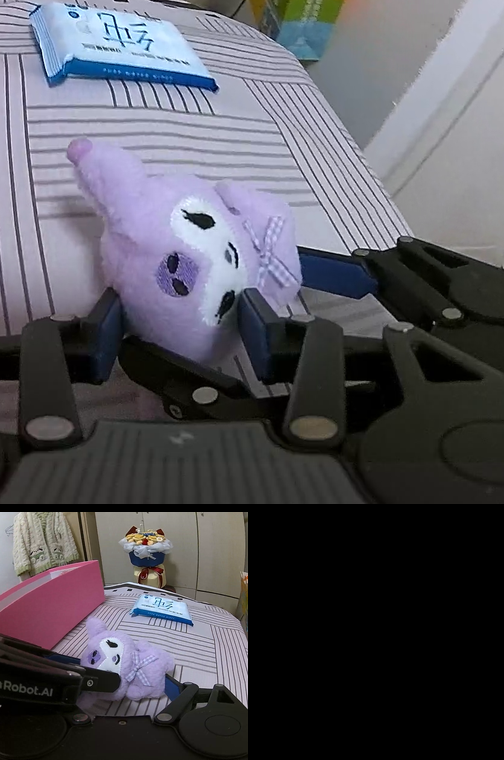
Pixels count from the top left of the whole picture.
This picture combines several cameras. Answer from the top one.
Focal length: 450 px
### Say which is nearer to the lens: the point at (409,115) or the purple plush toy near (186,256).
The purple plush toy near (186,256).

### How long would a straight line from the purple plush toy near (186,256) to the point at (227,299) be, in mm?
21 mm.

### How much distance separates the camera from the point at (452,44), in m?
0.556 m.

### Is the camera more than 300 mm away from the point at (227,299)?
Nope.

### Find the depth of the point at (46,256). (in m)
0.186 m.

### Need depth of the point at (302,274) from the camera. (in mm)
208 mm.

